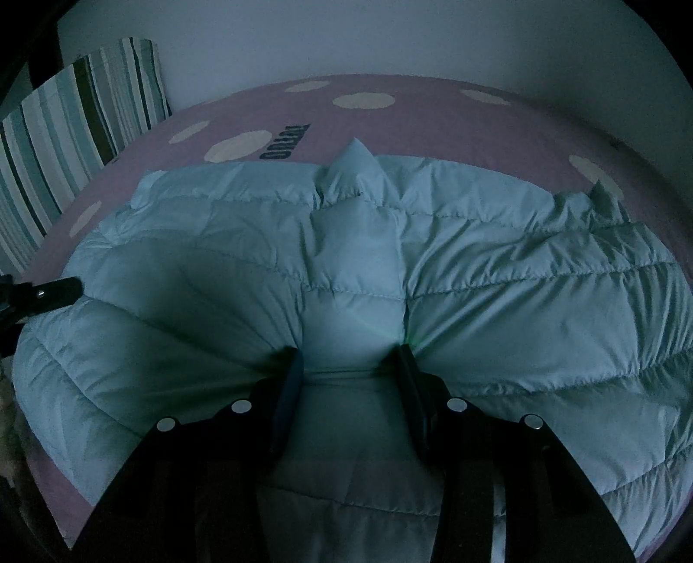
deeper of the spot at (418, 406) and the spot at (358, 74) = spot at (358, 74)
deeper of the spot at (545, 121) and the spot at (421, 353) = spot at (545, 121)
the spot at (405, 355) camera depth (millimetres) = 104
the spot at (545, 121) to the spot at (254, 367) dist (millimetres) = 608
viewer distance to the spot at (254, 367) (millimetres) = 112
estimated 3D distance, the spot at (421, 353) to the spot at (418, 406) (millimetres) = 39
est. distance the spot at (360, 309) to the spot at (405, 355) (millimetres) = 29
